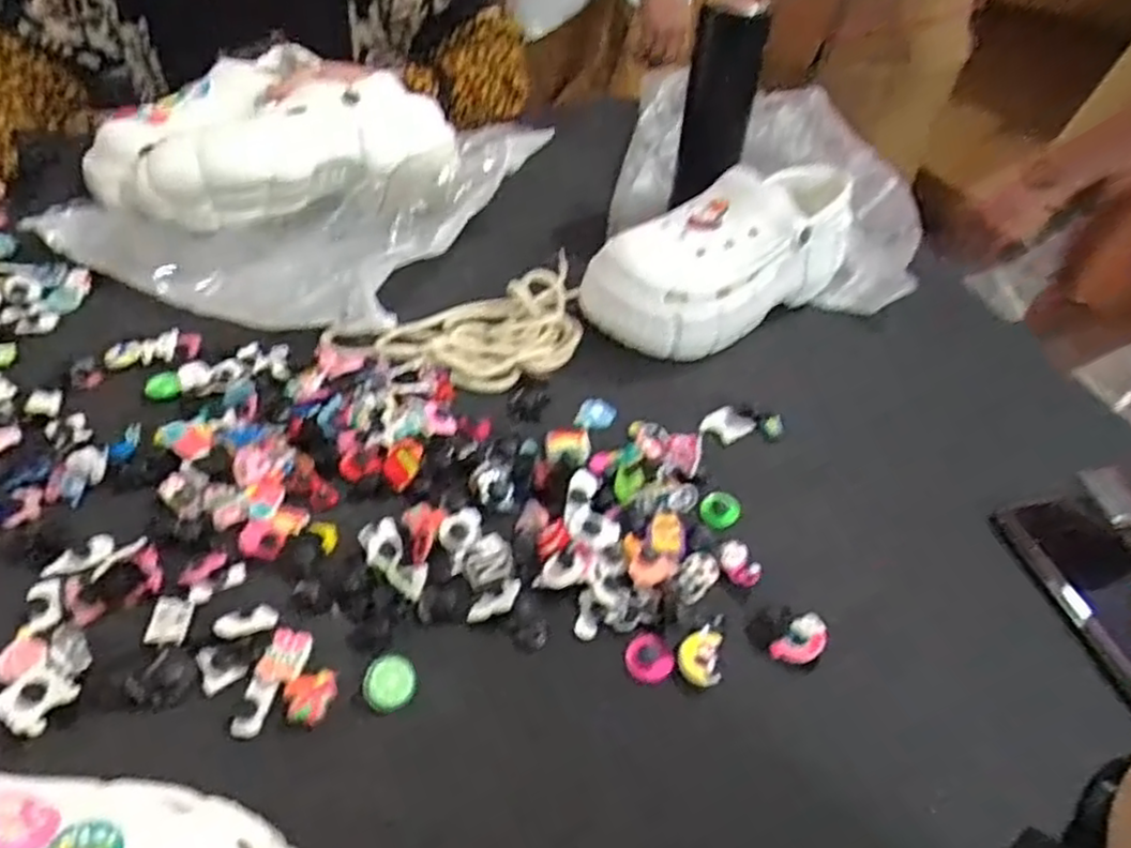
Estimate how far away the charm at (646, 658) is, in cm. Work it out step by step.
Endpoints: (648, 632), (648, 684)
Actual span: about 2.9 cm
Span in pixels = 684 - 632 = 52 px
Focal length: about 770 px
Distance from the camera = focal length * actual span / span in pixels = 770 * 2.9 / 52 = 42.9 cm
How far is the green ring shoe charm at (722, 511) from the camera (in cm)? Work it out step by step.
Endpoints: (698, 511), (741, 511)
Actual span: about 2.8 cm
Span in pixels = 741 - 698 = 43 px
Distance from the camera = focal length * actual span / span in pixels = 770 * 2.8 / 43 = 50.1 cm
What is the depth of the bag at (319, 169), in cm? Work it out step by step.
Endpoints: (25, 226), (551, 132)
Actual span: about 47.4 cm
Span in pixels = sqrt((551 - 25)^2 + (226 - 132)^2) = 534 px
Distance from the camera = focal length * actual span / span in pixels = 770 * 47.4 / 534 = 68.3 cm
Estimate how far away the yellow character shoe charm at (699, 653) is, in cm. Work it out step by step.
Endpoints: (705, 626), (705, 688)
Actual span: about 3.4 cm
Span in pixels = 688 - 626 = 62 px
Distance from the camera = focal length * actual span / span in pixels = 770 * 3.4 / 62 = 42.2 cm
